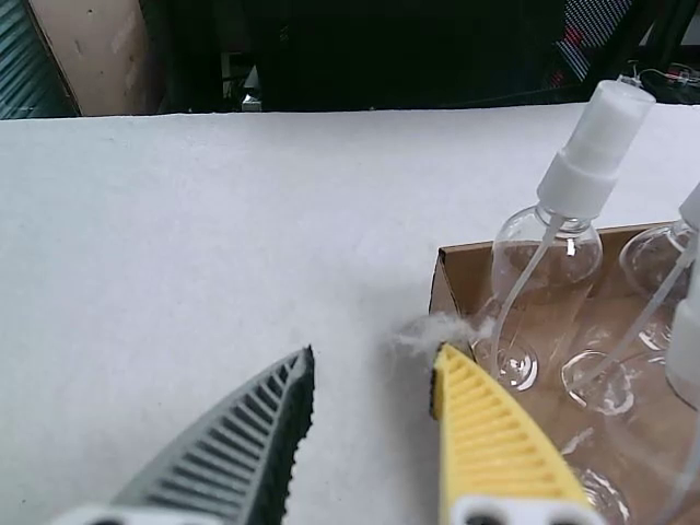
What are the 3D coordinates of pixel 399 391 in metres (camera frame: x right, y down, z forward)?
(0.025, 0.064, 0.250)

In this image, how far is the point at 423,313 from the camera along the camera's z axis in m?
0.284

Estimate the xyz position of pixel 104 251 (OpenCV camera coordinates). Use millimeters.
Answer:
(-159, -8, 321)

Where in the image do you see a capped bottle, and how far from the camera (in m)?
(544, 246), 0.190 m

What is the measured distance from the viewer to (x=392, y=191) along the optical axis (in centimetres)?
35.9

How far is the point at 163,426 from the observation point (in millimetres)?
236

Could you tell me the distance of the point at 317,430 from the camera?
0.235 metres

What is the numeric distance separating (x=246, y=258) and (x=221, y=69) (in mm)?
1320

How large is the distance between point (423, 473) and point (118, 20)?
4.117 ft

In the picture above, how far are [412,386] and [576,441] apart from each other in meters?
0.079

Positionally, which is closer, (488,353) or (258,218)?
(488,353)

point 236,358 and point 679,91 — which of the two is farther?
point 679,91

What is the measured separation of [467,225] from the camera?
33.4 centimetres

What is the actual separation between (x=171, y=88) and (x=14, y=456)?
1.304 m

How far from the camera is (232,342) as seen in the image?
0.885ft

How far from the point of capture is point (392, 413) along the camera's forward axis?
0.241m

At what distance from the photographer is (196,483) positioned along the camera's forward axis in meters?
0.084
